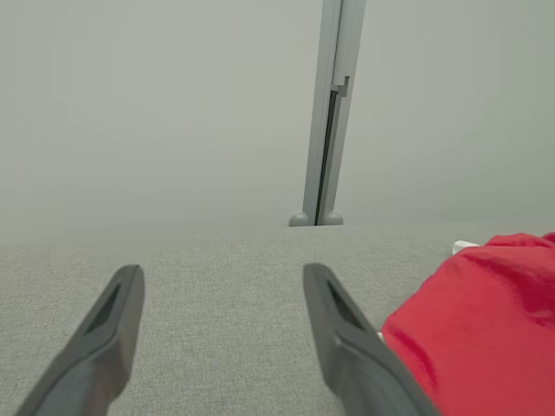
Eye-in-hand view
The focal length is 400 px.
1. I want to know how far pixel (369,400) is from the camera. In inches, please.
The camera is 2.7 inches from pixel (369,400).
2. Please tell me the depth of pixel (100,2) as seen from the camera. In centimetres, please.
Looks like 62.1 centimetres.
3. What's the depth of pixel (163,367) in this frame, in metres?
0.259 metres, roughly.
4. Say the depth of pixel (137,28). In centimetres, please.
I'd say 64.6 centimetres.
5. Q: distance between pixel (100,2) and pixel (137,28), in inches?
I get 2.5 inches.
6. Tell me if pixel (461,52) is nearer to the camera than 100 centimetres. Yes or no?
Yes.
